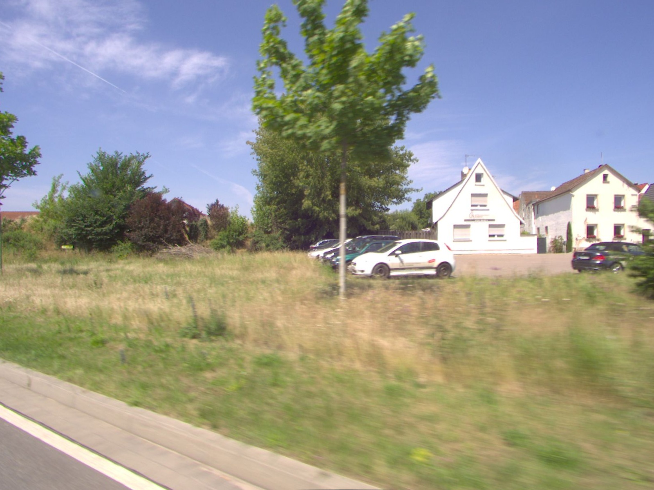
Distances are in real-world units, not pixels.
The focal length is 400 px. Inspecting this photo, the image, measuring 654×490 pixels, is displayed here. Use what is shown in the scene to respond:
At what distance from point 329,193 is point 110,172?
63.8 feet

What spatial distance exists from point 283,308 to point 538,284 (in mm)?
5256

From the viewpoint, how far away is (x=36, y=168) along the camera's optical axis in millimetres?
17173

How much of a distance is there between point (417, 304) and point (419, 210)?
75.2 metres

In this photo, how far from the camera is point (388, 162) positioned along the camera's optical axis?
26.7 ft

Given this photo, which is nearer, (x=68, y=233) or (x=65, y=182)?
(x=68, y=233)

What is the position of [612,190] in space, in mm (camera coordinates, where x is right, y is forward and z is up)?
(27251, 37139, 4945)

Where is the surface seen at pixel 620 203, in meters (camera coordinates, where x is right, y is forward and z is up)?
(30.58, 40.57, 4.18)

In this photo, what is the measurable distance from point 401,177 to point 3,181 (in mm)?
23744

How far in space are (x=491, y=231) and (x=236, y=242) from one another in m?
22.4

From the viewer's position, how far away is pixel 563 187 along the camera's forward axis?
45.5m

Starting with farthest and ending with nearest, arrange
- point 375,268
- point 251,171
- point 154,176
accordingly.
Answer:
1. point 154,176
2. point 251,171
3. point 375,268

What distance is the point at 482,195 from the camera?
35279mm

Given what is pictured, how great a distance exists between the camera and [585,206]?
120 feet

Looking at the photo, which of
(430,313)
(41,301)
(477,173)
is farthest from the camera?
(477,173)

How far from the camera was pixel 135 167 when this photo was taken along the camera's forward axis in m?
34.7

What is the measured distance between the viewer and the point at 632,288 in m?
9.08

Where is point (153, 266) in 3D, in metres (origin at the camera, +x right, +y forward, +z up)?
(-8.05, 19.03, -0.96)

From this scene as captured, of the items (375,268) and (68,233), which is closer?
(375,268)

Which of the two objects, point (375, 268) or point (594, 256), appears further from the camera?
point (594, 256)

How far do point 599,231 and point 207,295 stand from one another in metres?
40.4

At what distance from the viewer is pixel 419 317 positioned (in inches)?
220

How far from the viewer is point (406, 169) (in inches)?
1345
